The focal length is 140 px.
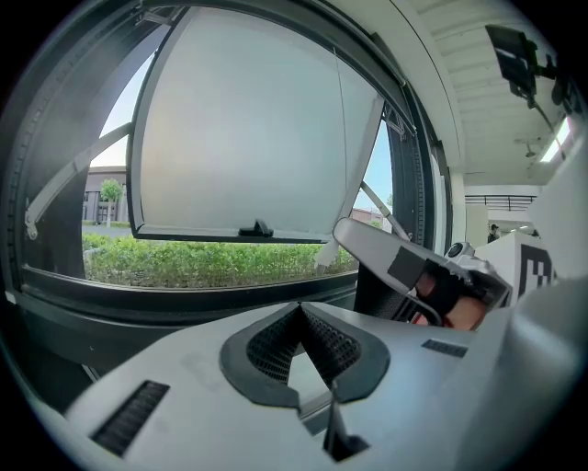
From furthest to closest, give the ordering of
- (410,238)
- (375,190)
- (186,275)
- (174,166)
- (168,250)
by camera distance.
(186,275) > (168,250) > (375,190) > (410,238) > (174,166)

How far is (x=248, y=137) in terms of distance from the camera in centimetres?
33.7

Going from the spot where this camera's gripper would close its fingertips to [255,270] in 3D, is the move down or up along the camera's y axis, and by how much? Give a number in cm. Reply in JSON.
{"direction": "down", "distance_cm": 26.7}

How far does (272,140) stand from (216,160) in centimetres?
17.4

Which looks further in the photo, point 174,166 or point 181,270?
point 181,270

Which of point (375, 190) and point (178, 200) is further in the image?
point (375, 190)

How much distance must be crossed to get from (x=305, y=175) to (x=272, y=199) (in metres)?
0.146

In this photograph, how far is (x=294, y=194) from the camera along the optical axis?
0.478m

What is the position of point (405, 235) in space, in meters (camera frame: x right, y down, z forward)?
(0.367, 0.002, 0.400)

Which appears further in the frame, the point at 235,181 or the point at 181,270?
the point at 181,270

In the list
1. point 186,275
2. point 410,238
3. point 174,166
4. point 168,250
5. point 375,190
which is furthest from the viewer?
point 186,275

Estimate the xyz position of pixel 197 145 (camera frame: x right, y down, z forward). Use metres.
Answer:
(-0.264, -0.234, 0.284)

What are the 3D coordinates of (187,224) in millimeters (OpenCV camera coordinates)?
(-322, -31, 348)

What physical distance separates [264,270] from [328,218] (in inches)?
34.36

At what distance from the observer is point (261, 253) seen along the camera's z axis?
3.867ft

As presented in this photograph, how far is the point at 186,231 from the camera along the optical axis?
0.351 meters

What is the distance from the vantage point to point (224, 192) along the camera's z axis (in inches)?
14.57

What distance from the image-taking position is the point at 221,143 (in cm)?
31.2

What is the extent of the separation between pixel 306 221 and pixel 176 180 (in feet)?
1.481

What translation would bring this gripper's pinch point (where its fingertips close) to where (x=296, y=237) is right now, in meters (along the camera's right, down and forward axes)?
(-0.010, -0.040, 0.441)

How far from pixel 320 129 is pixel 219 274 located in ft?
3.867

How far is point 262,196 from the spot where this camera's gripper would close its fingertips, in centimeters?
38.2

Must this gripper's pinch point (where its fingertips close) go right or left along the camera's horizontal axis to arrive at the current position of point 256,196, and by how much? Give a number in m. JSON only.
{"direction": "left", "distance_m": 0.134}

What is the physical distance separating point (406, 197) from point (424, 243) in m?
0.172

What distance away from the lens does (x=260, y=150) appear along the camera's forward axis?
36.8cm

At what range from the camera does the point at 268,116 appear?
332 mm

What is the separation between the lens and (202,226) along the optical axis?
1.222ft
